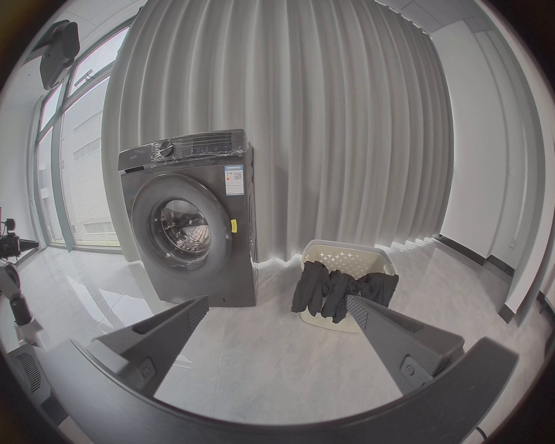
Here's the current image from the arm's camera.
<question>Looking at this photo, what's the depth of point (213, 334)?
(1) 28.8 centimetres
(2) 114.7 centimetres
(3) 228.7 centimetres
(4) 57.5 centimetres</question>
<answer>4</answer>
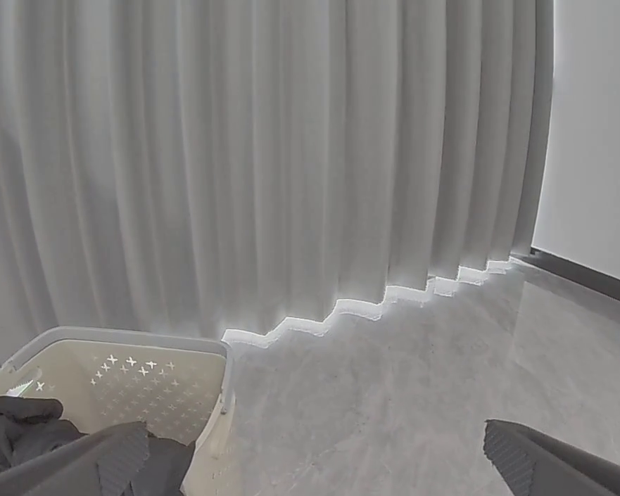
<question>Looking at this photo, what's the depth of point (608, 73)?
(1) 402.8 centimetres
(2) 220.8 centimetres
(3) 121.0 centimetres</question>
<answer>3</answer>
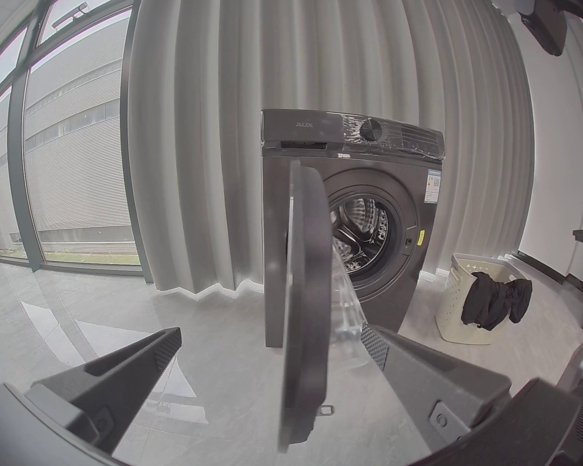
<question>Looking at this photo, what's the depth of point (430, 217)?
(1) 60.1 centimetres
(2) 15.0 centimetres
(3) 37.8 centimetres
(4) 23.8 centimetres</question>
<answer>1</answer>
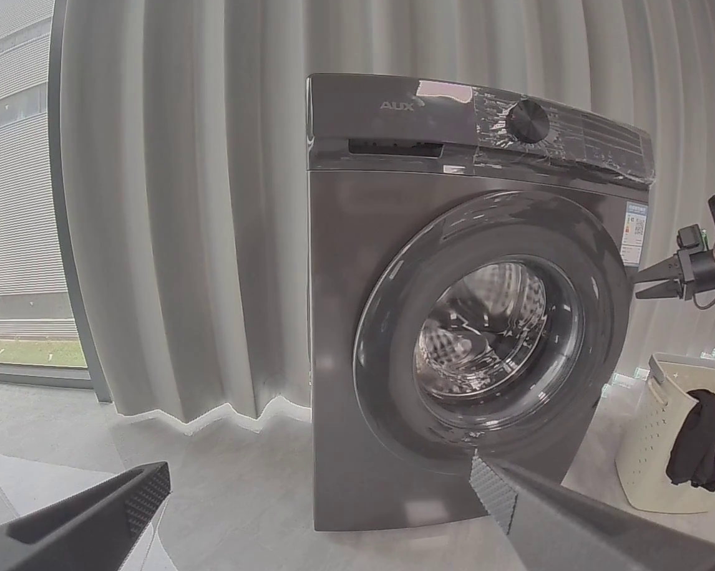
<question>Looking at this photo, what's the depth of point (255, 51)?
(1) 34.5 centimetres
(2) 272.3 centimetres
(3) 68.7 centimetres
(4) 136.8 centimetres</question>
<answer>3</answer>
